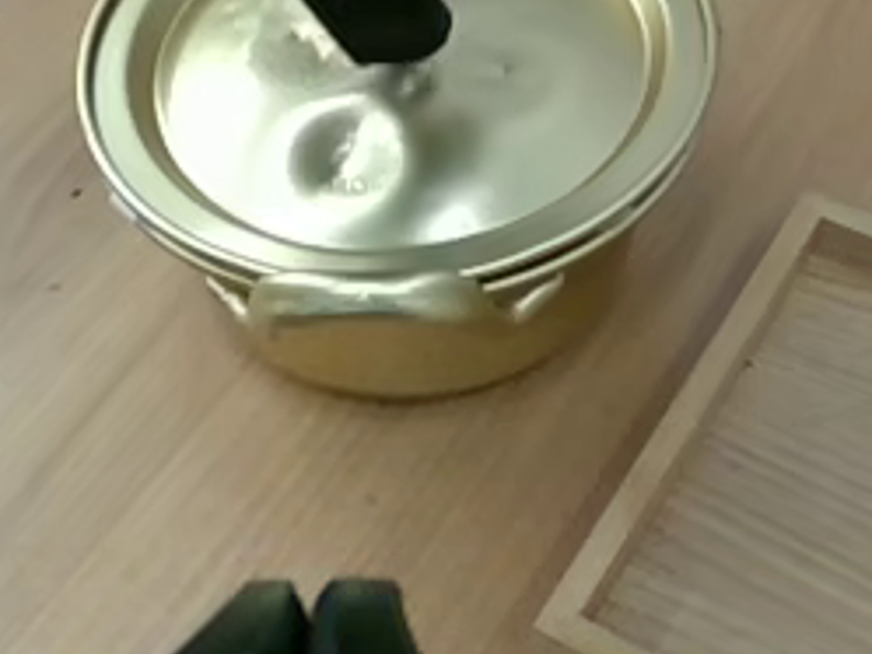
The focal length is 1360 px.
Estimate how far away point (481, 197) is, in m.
0.333
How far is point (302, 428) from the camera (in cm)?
37.9
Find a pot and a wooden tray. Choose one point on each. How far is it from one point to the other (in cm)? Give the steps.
Pot: pixel (407, 232), depth ≈ 32.7 cm
Wooden tray: pixel (796, 589), depth ≈ 33.1 cm
Offset in the image plane ≈ 12.9 cm
Depth offset = 33.1 − 32.7 = 0.4 cm
Distance = √(offset in the image plane² + depth offset²) = √(12.9² + 0.4²) = 12.9 cm
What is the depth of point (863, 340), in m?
0.380
